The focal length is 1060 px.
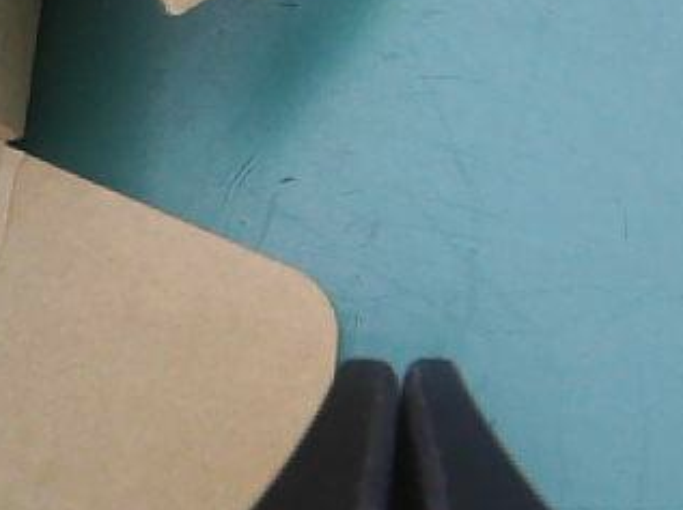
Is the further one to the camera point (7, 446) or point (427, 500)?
point (7, 446)

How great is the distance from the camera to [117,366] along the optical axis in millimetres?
300

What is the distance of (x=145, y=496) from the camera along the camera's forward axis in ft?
0.970

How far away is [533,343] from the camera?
1.011ft

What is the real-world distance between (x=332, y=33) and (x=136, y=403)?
123 mm

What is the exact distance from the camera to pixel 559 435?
0.305 m

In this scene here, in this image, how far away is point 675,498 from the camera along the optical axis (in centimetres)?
30.2

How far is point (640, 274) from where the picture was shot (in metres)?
0.310

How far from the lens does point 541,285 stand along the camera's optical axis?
311 millimetres

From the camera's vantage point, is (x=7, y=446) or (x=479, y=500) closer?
(x=479, y=500)

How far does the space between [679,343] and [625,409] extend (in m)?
0.025

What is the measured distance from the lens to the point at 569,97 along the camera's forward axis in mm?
318

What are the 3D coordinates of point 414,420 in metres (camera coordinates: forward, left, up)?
(0.103, -0.007, -0.016)

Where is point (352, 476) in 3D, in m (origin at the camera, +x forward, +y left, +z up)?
(0.093, -0.001, -0.019)

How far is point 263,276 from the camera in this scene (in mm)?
309

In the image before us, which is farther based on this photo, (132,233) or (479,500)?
(132,233)

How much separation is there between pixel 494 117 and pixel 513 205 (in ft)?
0.091

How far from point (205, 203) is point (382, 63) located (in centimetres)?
6.8

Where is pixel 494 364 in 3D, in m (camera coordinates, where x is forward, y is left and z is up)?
(0.308, -0.044, -0.031)

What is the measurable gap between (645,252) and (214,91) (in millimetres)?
137
